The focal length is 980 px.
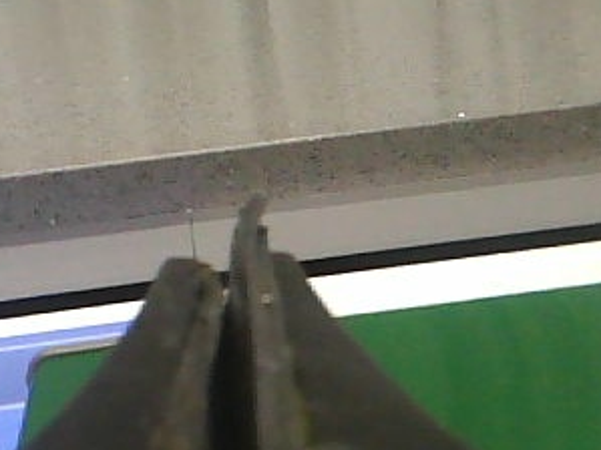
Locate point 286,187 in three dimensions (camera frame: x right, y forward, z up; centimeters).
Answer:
(-0.9, 62.1, 2.3)

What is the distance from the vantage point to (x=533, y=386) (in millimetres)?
405

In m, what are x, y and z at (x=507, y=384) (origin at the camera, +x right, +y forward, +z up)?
(0.080, 0.407, -0.061)

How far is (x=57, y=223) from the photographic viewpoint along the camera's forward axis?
607mm

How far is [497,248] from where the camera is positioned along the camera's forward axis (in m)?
0.67

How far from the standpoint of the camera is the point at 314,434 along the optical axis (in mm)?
76

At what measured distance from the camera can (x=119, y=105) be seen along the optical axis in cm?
71.1

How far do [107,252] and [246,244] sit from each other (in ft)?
1.72

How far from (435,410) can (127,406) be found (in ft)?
1.06

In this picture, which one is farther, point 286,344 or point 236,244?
point 236,244

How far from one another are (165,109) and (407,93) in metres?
0.17

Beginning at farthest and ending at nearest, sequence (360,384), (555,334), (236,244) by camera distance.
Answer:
(555,334)
(236,244)
(360,384)

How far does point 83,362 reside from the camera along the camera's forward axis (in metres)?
0.43

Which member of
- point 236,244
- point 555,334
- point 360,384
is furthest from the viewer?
point 555,334

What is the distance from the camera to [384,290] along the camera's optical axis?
628 mm

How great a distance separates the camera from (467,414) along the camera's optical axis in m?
0.39

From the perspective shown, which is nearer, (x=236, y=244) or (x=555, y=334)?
(x=236, y=244)

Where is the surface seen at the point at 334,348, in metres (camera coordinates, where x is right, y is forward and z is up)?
(0.003, 0.091, -0.011)

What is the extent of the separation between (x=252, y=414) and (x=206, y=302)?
0.057 ft

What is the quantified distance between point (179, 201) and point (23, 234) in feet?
0.33

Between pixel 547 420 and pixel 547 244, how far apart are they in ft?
0.98

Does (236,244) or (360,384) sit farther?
(236,244)

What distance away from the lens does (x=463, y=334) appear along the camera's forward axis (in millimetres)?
442
